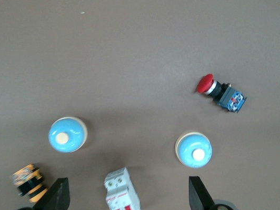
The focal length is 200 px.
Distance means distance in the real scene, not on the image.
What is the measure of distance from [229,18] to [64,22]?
295mm

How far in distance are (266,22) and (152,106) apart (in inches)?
10.11

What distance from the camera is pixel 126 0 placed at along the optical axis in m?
0.360

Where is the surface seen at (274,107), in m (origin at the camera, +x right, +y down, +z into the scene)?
(0.250, 0.005, 0.374)

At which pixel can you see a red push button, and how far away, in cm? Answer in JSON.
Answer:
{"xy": [220, 93], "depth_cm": 34.8}

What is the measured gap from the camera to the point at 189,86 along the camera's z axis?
0.372 metres

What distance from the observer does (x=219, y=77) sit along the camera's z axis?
0.371 meters

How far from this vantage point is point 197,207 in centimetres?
12.4

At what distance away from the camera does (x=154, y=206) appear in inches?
15.10

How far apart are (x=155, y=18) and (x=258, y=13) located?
0.187 meters

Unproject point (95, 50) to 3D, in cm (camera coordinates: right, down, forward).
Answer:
(-8.0, -9.7, 36.5)

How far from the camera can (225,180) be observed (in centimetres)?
38.2

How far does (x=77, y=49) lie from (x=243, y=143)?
350 millimetres

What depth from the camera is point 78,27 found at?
36.2 cm

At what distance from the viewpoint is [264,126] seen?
0.376m
